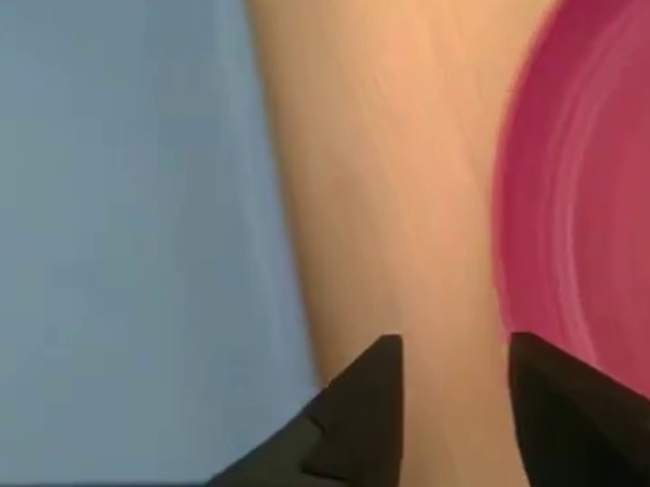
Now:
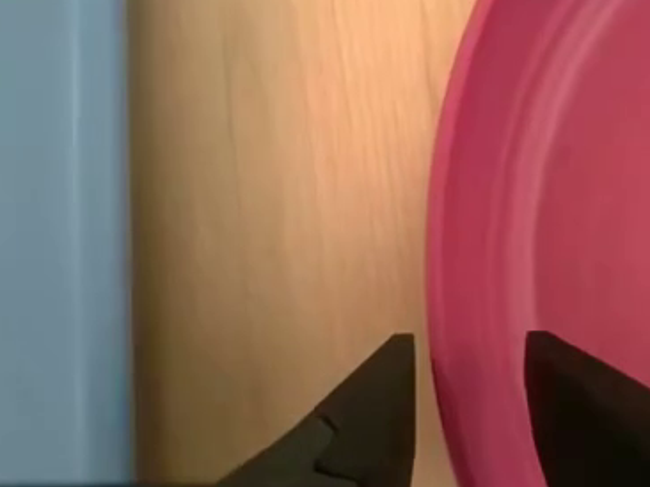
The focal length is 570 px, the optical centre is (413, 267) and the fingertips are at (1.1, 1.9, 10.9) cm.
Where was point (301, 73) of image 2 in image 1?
[394, 199]
